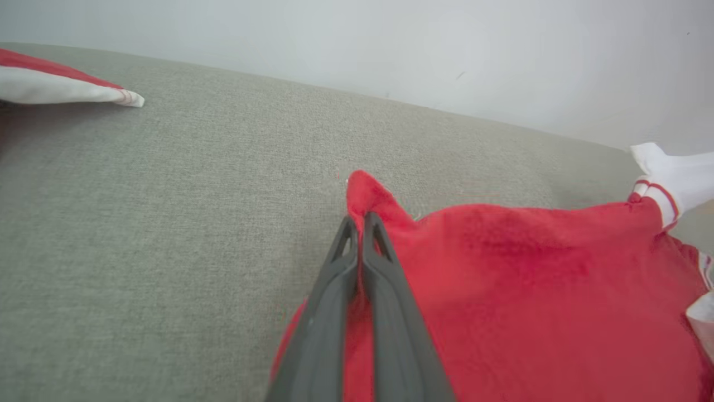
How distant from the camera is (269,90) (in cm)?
25.3

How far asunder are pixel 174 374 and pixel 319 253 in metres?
0.08

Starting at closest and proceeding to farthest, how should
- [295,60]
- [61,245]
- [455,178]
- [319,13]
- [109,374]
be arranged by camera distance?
[109,374] < [61,245] < [455,178] < [319,13] < [295,60]

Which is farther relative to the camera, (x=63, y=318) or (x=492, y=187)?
(x=492, y=187)

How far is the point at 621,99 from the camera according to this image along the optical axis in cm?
56.0

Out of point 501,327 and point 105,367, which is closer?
point 105,367

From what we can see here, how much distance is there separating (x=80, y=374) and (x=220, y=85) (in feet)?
0.72

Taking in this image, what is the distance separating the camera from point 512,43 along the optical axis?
44.3 centimetres

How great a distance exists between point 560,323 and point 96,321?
226 mm

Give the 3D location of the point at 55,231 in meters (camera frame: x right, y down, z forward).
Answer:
(-0.145, 0.019, 0.125)

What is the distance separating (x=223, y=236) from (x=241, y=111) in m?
0.12

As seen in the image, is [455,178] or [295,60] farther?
[295,60]

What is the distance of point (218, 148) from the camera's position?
0.18m

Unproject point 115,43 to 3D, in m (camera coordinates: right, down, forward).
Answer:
(-0.335, -0.210, 0.365)

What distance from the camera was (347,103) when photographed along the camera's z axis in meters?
0.27

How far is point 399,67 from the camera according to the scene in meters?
0.45

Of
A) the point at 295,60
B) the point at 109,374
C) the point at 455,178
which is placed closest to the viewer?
the point at 109,374

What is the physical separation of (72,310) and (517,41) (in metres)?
0.59

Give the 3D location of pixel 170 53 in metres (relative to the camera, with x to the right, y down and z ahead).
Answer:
(-0.266, -0.202, 0.385)

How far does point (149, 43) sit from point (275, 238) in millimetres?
407

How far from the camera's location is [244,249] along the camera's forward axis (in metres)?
0.14

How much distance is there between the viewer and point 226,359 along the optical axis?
0.366 feet

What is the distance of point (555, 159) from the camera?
31.2 cm
